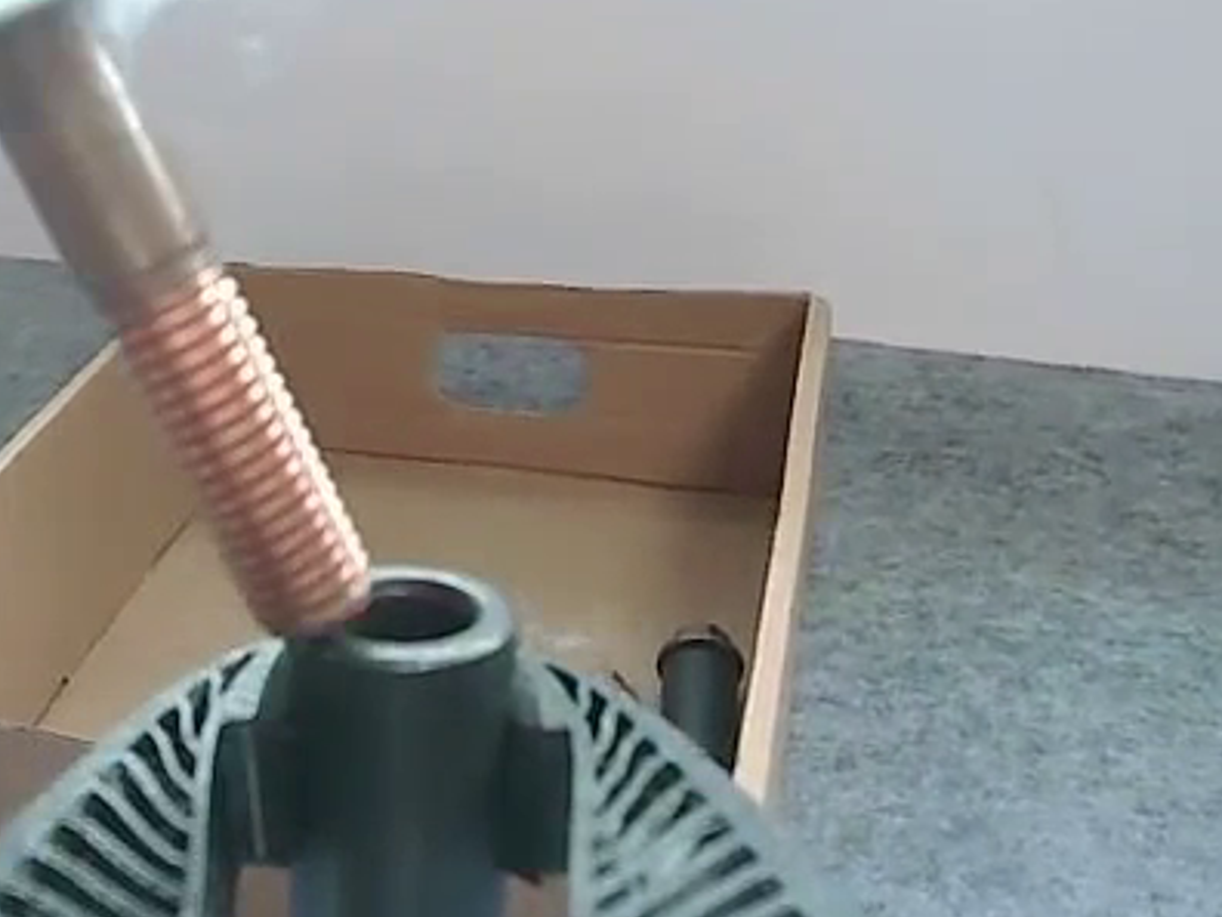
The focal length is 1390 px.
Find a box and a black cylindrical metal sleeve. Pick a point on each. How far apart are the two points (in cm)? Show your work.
Box: pixel (600, 452), depth ≈ 40.0 cm
Black cylindrical metal sleeve: pixel (402, 693), depth ≈ 10.3 cm
Gap in the image plane ≈ 2.5 cm
Depth gap = 40.0 − 10.3 = 29.7 cm
Straight-line distance = √(gap in the image plane² + depth gap²) = √(2.5² + 29.7²) = 29.8 cm
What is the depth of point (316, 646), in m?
0.104
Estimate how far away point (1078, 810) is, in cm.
29.7
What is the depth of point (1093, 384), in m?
0.435
